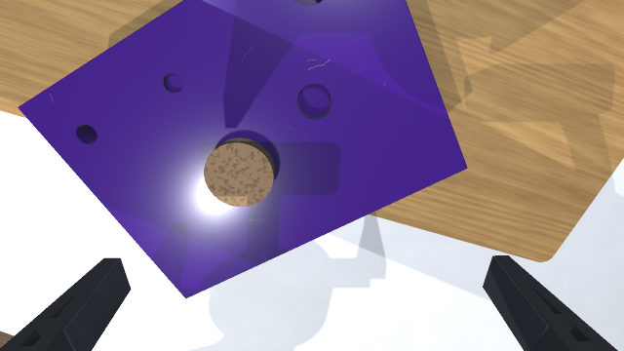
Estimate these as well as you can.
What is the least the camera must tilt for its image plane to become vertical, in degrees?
68
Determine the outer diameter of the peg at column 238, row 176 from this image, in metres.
0.03
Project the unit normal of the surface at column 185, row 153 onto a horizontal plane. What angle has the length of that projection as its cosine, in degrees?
90
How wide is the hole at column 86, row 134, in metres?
0.01
